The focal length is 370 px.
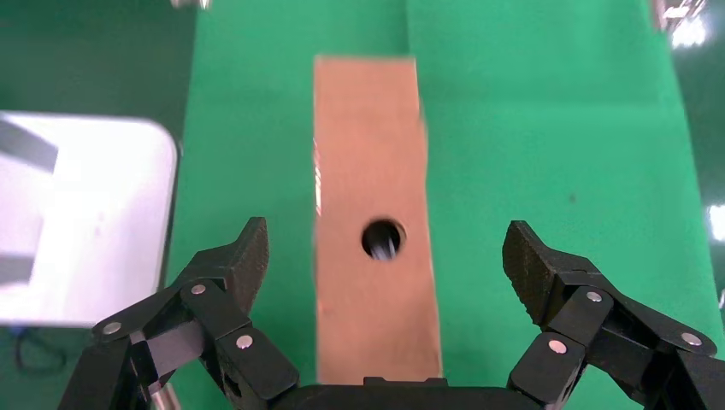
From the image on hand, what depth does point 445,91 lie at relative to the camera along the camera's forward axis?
1.425ft

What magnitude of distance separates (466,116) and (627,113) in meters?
0.181

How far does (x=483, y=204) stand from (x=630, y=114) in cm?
20.0

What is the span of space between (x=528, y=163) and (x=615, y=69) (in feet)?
0.525

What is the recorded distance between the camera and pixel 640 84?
1.393ft

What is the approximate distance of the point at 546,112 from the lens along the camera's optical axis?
42.2 cm

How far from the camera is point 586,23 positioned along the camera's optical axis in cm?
44.6

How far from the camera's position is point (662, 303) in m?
0.368

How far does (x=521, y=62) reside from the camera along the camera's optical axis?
438mm

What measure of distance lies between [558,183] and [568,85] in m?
0.121

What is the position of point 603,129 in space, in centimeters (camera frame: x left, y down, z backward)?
(-26.7, -8.9, -41.4)

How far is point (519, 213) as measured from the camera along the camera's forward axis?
396 millimetres

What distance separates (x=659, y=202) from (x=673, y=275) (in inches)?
3.03

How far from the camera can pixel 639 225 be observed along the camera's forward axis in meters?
0.387

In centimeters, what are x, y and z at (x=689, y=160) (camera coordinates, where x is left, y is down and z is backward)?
(-35.3, -5.3, -40.2)

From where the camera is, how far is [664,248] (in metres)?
0.380

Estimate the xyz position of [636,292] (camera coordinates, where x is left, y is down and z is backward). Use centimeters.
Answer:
(-27.3, 8.4, -37.1)

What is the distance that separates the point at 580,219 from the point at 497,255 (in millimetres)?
98
